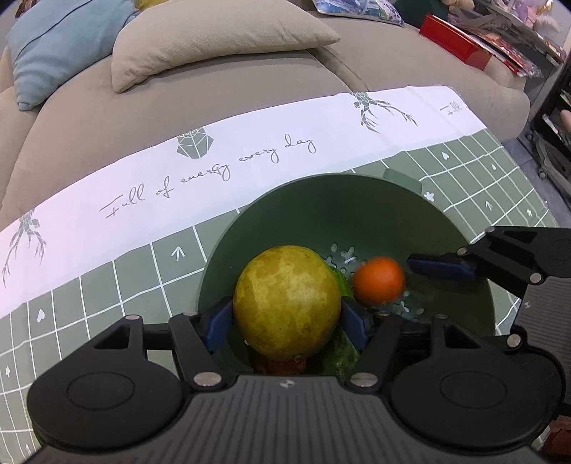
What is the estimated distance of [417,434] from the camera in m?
0.039

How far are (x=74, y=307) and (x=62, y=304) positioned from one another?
21 millimetres

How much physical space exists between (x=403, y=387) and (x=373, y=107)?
42.0 centimetres

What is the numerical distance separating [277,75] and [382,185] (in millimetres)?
338

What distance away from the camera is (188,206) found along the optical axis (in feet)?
0.869

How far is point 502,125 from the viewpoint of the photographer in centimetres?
66.1

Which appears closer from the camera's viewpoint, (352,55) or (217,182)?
(217,182)

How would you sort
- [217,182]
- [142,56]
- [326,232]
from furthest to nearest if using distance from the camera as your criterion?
[142,56] → [217,182] → [326,232]

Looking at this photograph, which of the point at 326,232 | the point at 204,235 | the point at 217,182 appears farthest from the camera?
the point at 217,182

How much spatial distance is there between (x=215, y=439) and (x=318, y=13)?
952mm

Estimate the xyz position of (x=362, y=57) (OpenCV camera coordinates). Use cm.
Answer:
(16.6, -40.4, 47.5)

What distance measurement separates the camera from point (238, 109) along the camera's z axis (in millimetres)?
353

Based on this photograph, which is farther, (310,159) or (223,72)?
(223,72)

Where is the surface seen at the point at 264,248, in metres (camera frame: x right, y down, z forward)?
(-0.017, 0.007, 0.198)

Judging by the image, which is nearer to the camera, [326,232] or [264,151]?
[326,232]

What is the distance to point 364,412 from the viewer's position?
47mm

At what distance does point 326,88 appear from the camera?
0.405 meters

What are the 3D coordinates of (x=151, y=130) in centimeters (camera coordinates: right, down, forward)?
(-19.8, -15.8, 32.7)

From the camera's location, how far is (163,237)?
0.246m

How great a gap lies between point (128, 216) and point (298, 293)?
8.87 inches

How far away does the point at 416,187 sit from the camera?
0.610 feet

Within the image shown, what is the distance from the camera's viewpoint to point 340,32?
0.536 meters

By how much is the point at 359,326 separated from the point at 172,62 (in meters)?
0.494
